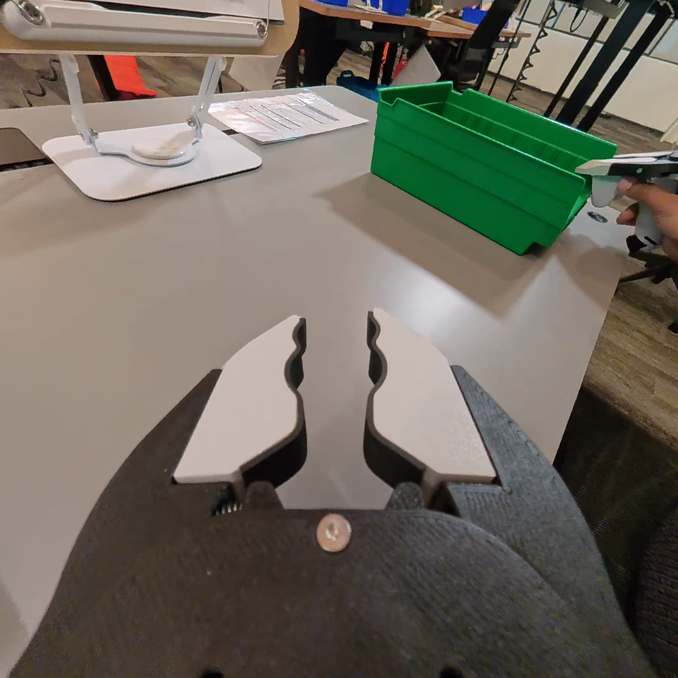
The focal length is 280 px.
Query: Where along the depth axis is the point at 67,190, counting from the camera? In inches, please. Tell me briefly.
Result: Seen from the camera, the point at 67,190 lies at a depth of 12.2 in.
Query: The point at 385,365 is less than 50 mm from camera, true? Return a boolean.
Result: False
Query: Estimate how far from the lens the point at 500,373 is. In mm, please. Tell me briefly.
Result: Looking through the camera, the point at 500,373 is about 253 mm away.
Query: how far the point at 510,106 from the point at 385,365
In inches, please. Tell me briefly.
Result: The distance from the point at 510,106 to the point at 385,365 is 22.8 in.
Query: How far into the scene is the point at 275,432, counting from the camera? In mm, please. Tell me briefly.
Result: The point at 275,432 sits 72 mm from the camera.
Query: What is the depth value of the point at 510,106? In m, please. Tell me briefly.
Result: The point at 510,106 is at a depth of 0.451 m.
